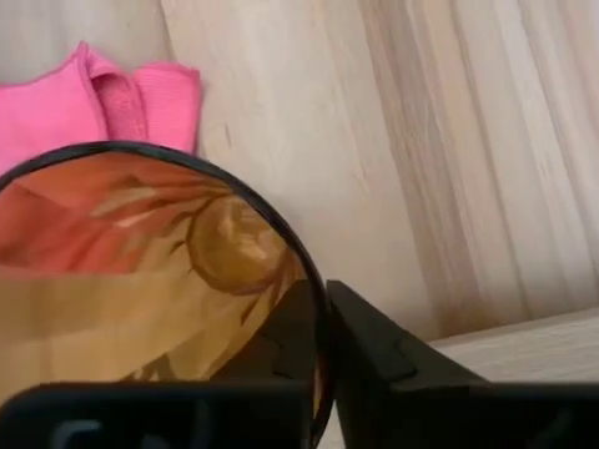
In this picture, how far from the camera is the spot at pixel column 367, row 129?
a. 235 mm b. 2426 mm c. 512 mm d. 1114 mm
a

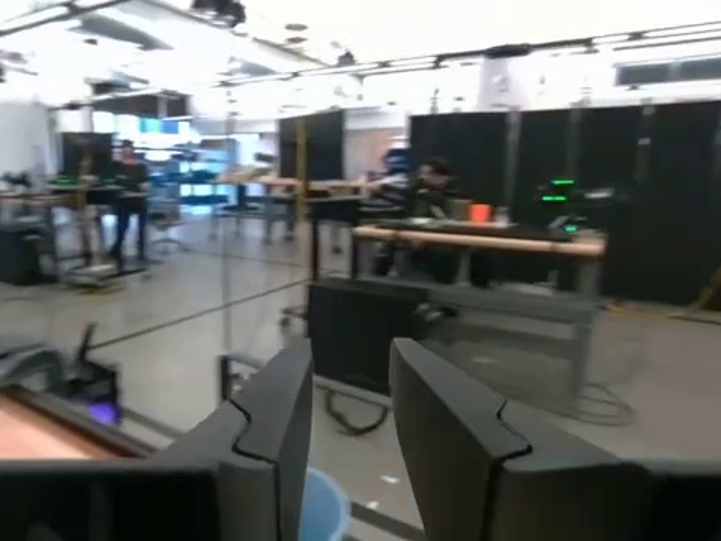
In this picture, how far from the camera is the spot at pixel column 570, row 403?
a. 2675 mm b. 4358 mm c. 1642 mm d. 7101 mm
a

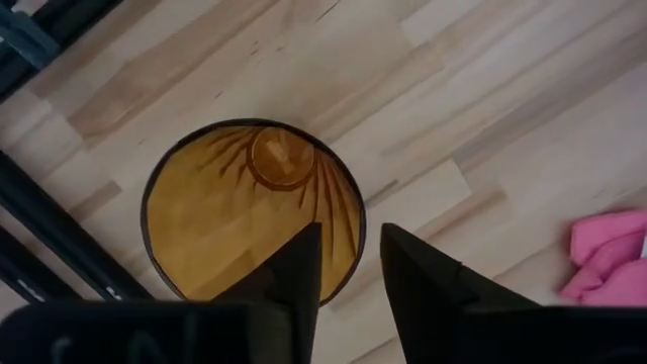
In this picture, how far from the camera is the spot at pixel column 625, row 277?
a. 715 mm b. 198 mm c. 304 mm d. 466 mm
c

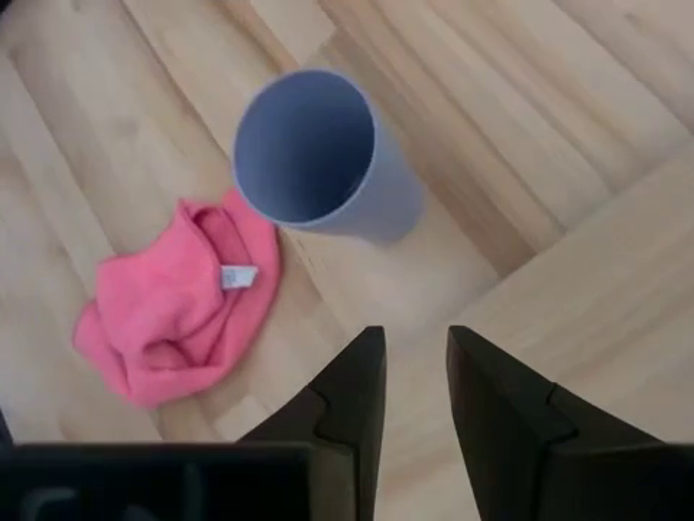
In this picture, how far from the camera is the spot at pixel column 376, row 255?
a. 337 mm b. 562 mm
a

